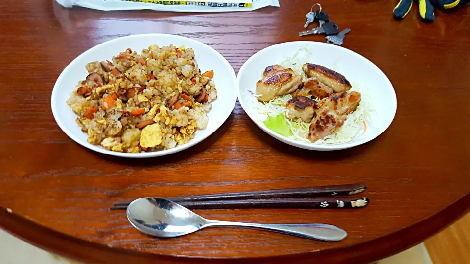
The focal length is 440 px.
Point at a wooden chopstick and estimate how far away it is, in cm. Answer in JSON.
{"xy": [276, 203], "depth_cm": 38.5}
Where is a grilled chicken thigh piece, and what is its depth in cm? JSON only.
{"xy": [332, 114], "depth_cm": 45.1}
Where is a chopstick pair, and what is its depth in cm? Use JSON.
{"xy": [276, 199], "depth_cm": 39.1}
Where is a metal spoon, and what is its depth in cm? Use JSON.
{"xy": [191, 222], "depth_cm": 37.1}
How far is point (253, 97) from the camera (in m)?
0.486
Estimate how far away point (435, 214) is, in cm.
38.8
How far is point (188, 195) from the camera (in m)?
0.395
